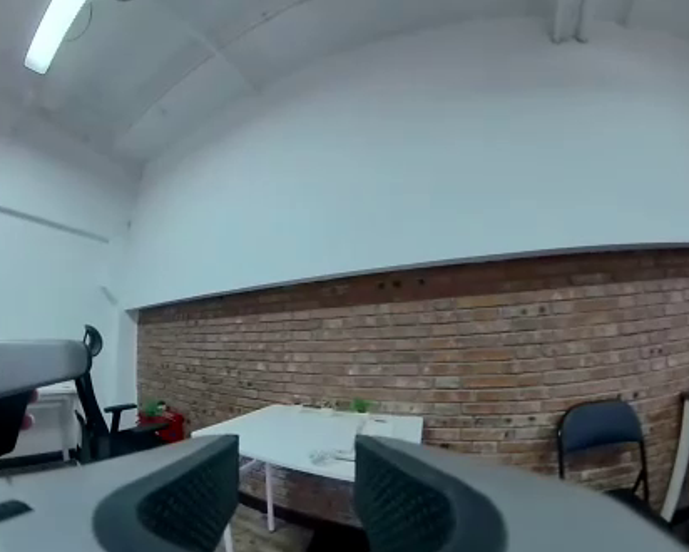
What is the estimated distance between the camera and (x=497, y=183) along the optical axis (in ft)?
3.430

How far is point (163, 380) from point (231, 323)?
2.987 ft

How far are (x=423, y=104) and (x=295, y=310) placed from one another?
1313 millimetres

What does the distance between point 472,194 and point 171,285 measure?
6.292 feet

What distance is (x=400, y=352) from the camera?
3.710 ft

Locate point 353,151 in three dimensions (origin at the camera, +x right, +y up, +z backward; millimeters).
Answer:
(63, 661, -1316)

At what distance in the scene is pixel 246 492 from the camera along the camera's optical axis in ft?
3.715

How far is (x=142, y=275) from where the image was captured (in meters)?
1.760

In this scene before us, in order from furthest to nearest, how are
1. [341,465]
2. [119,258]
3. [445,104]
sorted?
[119,258]
[445,104]
[341,465]

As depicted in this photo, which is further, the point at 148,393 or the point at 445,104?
the point at 148,393

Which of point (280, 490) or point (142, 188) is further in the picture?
point (142, 188)

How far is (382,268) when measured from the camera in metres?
1.125

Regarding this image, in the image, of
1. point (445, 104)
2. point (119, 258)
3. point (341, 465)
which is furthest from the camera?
point (119, 258)

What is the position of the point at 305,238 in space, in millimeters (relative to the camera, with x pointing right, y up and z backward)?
(-195, 194, -1277)

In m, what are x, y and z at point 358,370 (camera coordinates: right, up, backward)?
(0.077, -0.449, -1.165)

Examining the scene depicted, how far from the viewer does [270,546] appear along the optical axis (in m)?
0.795

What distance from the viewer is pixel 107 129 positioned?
1.653 m

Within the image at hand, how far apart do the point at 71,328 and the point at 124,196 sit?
1467mm

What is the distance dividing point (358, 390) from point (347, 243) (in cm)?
70.0

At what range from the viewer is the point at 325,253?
3.999 ft

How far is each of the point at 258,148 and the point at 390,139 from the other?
87.6 cm

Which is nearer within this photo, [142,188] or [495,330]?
[495,330]

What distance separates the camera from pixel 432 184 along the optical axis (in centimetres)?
113.6
